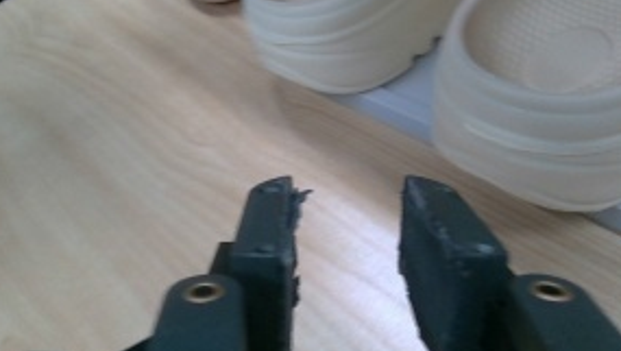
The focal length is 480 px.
Work out how far pixel x=541, y=94 is from pixel x=558, y=258. Report lengths in cm.
6.9
I want to know how far pixel x=14, y=83 is from the camera. Report lengths in cm.
33.9
Pixel x=14, y=83 from pixel x=57, y=330, distance (cm)?
21.3
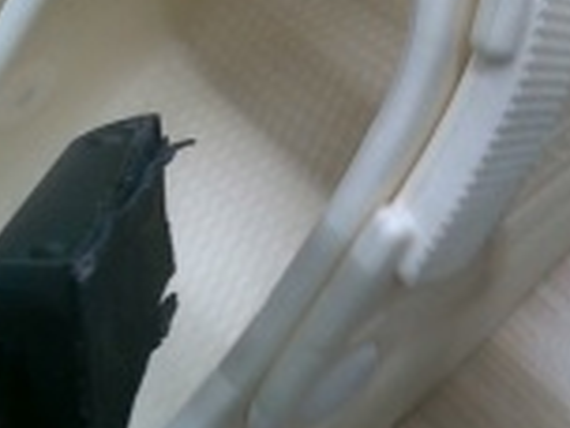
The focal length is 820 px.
Work out how far pixel x=414, y=182 is from pixel x=193, y=257. Report lengths in cm.
8.8
I want to know how far pixel x=20, y=426 is from the camera. Report lengths in cm.
7.3
Pixel x=129, y=272 from pixel x=223, y=290, distance (cm)?
9.9
